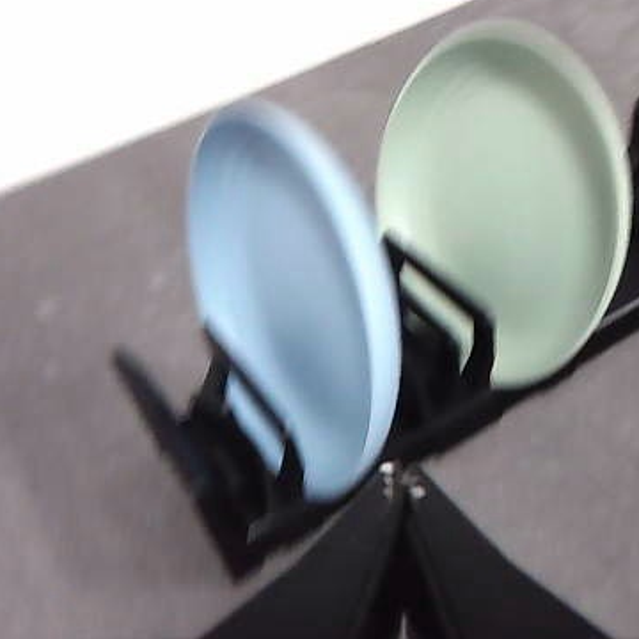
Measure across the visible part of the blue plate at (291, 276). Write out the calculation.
Real size ≈ 18.5 cm
Edge pixels: (214, 115), (375, 455)
Apparent size = √((375 - 214)² + (455 - 115)²) = 376 px
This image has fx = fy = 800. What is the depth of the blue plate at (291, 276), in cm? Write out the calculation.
Depth = focal length · real size / apparent size = 800 · 18.5 / 376 = 39.4 cm
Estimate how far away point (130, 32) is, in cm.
72.8
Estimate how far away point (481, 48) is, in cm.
44.6
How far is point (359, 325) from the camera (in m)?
0.334
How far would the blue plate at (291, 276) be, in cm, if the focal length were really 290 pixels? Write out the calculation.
Depth = focal length · real size / apparent size = 290 · 18.5 / 376 = 14.3 cm
